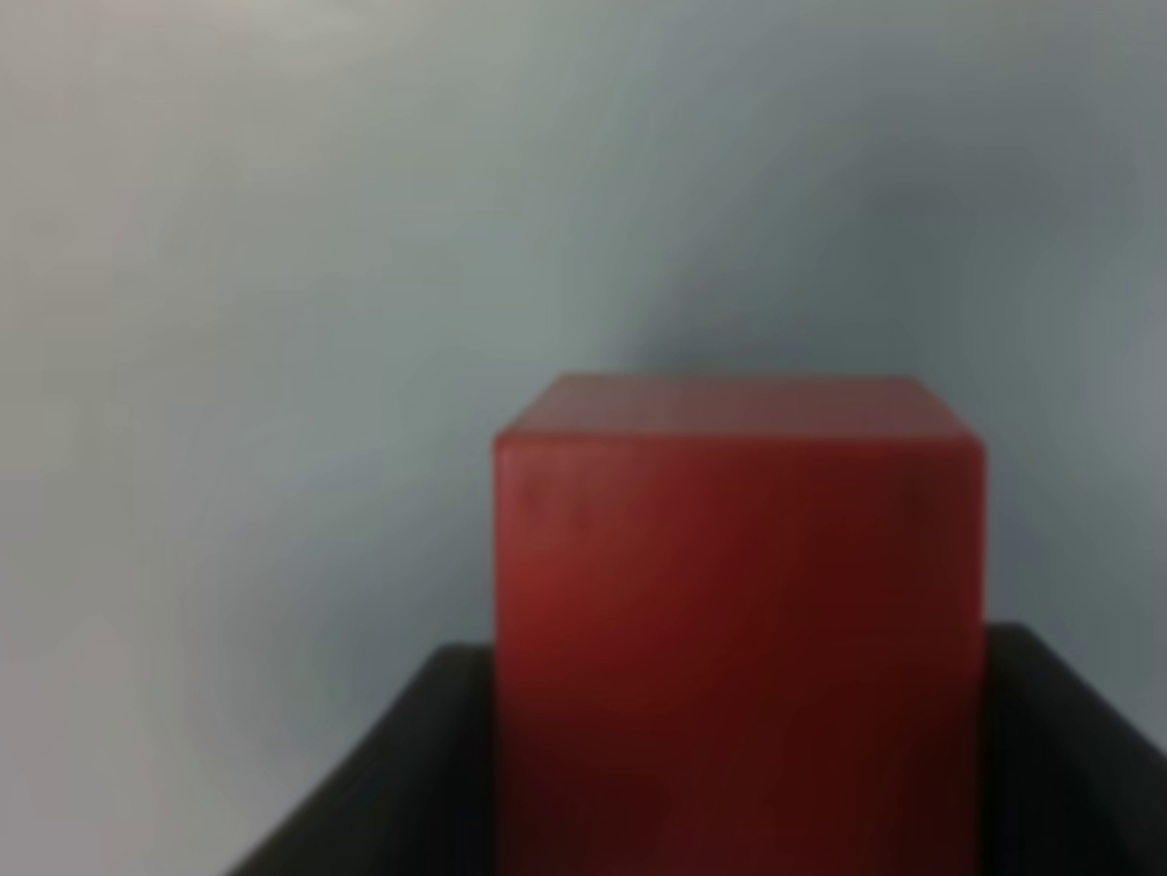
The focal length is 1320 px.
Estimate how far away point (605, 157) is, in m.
0.176
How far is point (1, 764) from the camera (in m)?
0.187
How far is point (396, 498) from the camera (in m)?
0.184
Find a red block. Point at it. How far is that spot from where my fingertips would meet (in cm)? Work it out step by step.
Where the fingertips would meet: pixel (701, 699), depth ≈ 12.0 cm
Red block: pixel (739, 564), depth ≈ 10.8 cm
Forward = object depth - fingertip depth = 10.8 - 12.0 = -1.2 cm
Right of the fingertips ≈ 0.3 cm
Down from the fingertips ≈ -1.4 cm
Total distance = √(forward² + right² + down²) = √((-1.2)² + 0.3² + (-1.4)²) = 1.9 cm
